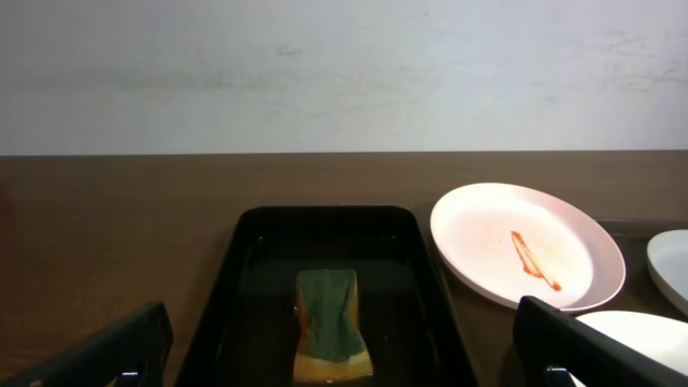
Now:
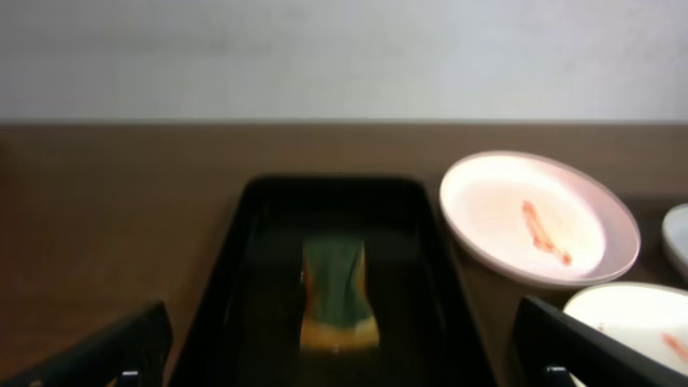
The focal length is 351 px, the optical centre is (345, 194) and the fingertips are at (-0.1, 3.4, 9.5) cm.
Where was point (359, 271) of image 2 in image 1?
[352, 302]
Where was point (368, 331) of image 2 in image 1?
[361, 365]
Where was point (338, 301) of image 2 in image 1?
[331, 334]
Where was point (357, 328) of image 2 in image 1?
[350, 362]
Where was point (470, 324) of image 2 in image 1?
[462, 353]
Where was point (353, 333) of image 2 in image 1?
[346, 367]
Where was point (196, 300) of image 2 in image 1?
[189, 335]
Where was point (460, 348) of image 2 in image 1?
[453, 380]
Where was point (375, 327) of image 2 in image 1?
[368, 360]
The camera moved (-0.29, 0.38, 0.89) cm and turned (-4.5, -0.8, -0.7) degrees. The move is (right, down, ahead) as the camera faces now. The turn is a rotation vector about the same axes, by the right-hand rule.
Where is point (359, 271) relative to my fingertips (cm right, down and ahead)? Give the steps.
Match in image 1: (352, 302)
Lens distortion: small
Without the rotation = (352, 302) rotated by (4.5, 0.8, 0.7) degrees = (356, 273)
Disparity in x = 356 - 359 = -3 px, too small to triangulate
Depth by eye ~ 28.6 cm
Right of the camera = (x - centre x) * depth / focal length = (359 - 345) * 28.6 / 351 = 1.1 cm
Down from the camera = (y - centre y) * depth / focal length = (271 - 194) * 28.6 / 351 = 6.3 cm
Offset = (right, down, depth) - fingertips = (1.1, 6.3, 28.6) - (-0.1, 3.4, 9.5) = (1.2, 2.9, 19.1) cm
Would the fingertips close on that exact spot? no
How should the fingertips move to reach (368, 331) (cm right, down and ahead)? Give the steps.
Match in image 1: (361, 365)
Lens distortion: small
Without the rotation = (361, 365) rotated by (4.5, 0.8, 0.7) degrees = (363, 332)
Disparity in x = 363 - 368 = -5 px, too small to triangulate
Depth by eye ~ 25.0 cm
Right of the camera = (x - centre x) * depth / focal length = (368 - 345) * 25.0 / 351 = 1.6 cm
Down from the camera = (y - centre y) * depth / focal length = (331 - 194) * 25.0 / 351 = 9.8 cm
Offset = (right, down, depth) - fingertips = (1.6, 9.8, 25.0) - (-0.1, 3.4, 9.5) = (1.7, 6.4, 15.5) cm
Would the fingertips close on that exact spot? no
